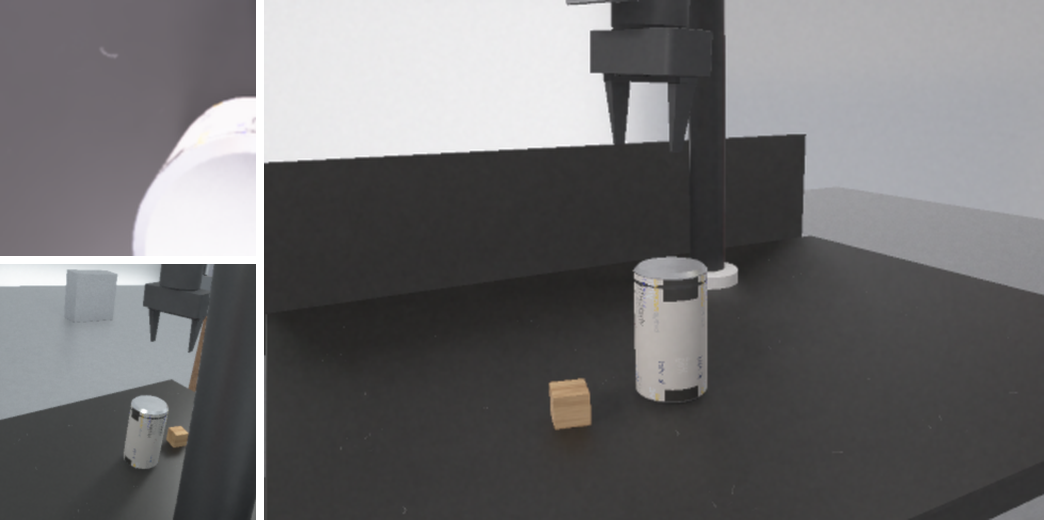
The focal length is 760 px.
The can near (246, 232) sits 217 millimetres from the camera.
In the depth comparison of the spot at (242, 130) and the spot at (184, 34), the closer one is the spot at (242, 130).
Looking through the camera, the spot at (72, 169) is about 350 millimetres away.
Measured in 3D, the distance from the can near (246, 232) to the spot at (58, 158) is 148 millimetres.
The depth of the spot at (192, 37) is 333 millimetres.
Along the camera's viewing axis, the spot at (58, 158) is 350 millimetres out.
